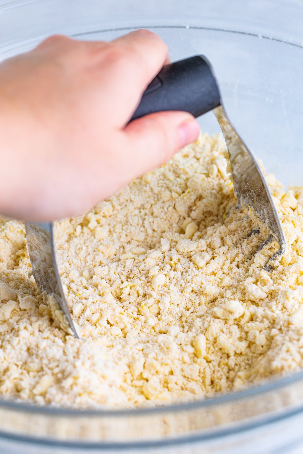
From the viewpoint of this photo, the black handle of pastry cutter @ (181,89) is 23.6 centimetres away.
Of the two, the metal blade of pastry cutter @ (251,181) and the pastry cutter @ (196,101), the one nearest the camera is the pastry cutter.
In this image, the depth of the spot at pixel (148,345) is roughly 25.0 centimetres.
